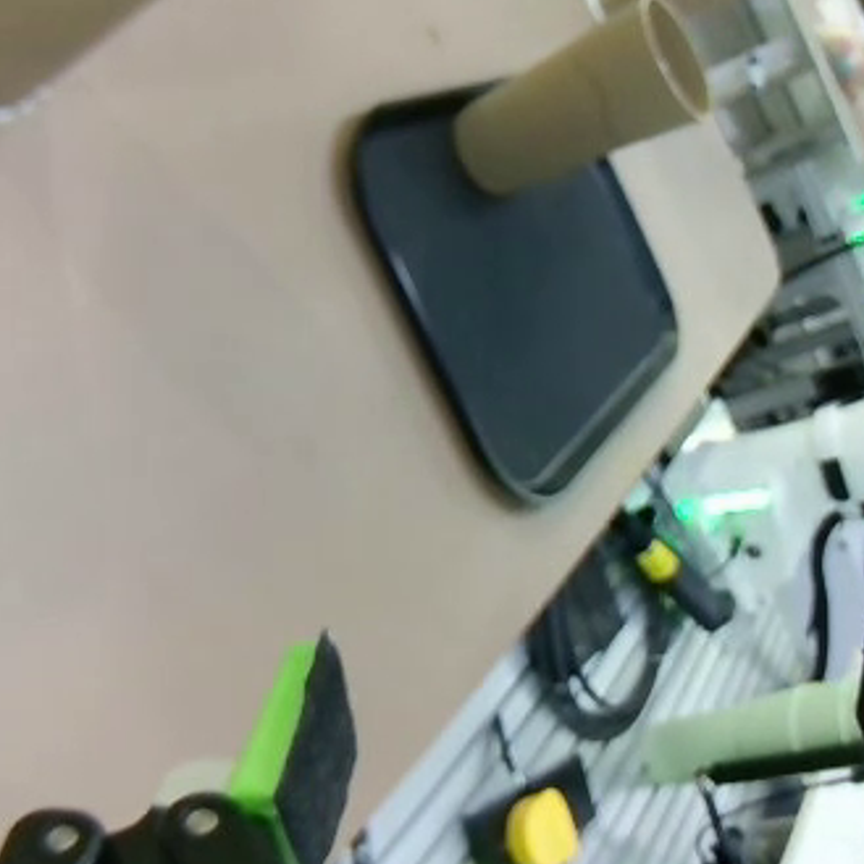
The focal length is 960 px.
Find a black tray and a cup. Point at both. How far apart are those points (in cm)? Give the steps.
Black tray: pixel (534, 298), depth ≈ 65.8 cm
Cup: pixel (626, 80), depth ≈ 55.2 cm
Offset across the image ≈ 13.7 cm
Depth offset = 65.8 - 55.2 = 10.6 cm
Total distance = sqrt(offset across the image^2 + depth offset^2) = sqrt(13.7^2 + 10.6^2) = 17.3 cm
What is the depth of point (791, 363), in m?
3.036
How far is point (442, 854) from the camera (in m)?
0.615
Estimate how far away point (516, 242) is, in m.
0.664
